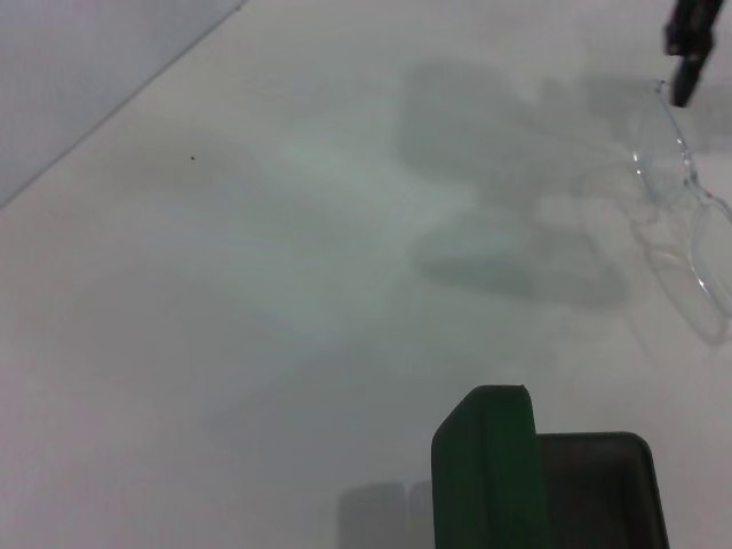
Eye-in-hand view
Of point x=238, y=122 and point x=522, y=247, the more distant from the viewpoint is point x=238, y=122.
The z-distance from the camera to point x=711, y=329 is 0.361 metres.
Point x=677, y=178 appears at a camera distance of 0.416 metres.
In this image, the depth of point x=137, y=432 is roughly 0.342 metres.
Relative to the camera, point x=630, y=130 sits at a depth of 0.438 metres.
